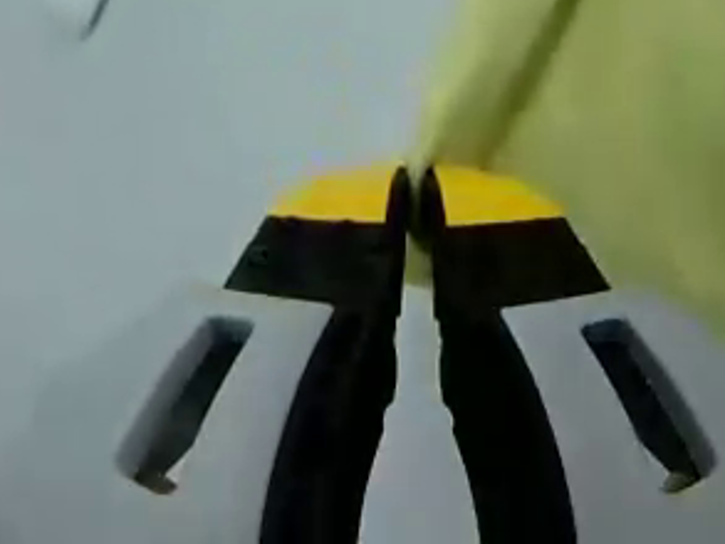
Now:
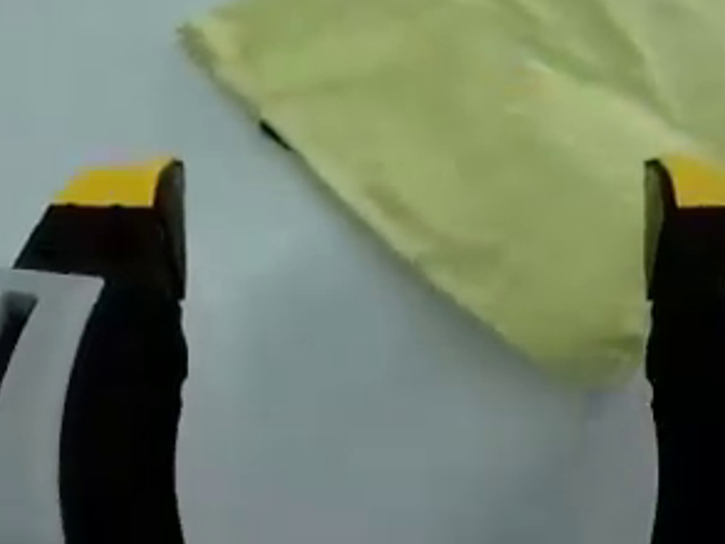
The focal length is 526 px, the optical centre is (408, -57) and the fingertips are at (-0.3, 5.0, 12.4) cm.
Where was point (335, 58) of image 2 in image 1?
[554, 131]
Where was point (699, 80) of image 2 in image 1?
out of view
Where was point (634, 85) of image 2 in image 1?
out of view
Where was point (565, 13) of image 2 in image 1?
out of view
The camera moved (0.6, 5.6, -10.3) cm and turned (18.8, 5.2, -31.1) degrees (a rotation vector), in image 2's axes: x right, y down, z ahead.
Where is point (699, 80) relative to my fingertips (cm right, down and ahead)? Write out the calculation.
Same point in image 1: out of view, so can't triangulate
Depth ≈ 21.4 cm
Right of the camera ≈ 13.6 cm
Down from the camera ≈ 6.4 cm
Offset = (right, down, depth) − fingertips = (13.6, 6.4, 21.4) − (-0.3, 5.0, 12.4) = (13.9, 1.4, 9.0) cm
Is that point where the fingertips would close? no
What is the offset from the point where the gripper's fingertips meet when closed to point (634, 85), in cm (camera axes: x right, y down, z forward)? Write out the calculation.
Same point in image 1: out of view, so can't triangulate
Depth ≈ 21.1 cm
Right of the camera ≈ 10.0 cm
Down from the camera ≈ 6.3 cm
Offset = (right, down, depth) − fingertips = (10.0, 6.3, 21.1) − (-0.3, 5.0, 12.4) = (10.3, 1.3, 8.7) cm
Is that point where the fingertips would close? no
